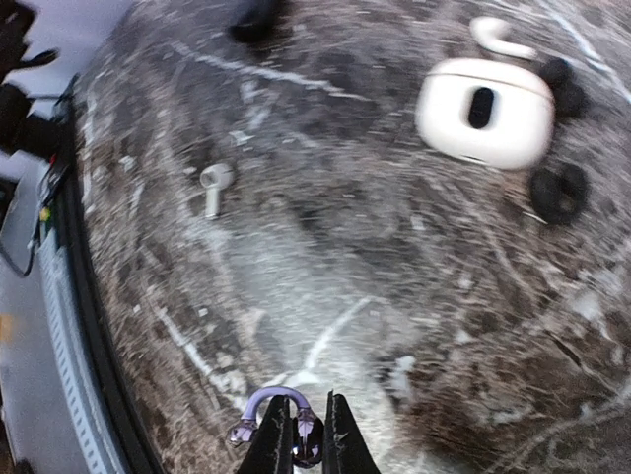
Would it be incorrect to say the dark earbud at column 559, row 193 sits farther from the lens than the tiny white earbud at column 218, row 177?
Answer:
yes
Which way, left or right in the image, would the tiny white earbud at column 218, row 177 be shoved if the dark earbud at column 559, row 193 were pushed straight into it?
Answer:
left
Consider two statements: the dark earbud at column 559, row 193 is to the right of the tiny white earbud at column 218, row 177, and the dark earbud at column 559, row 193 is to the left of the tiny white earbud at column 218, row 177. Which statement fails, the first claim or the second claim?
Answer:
the second claim
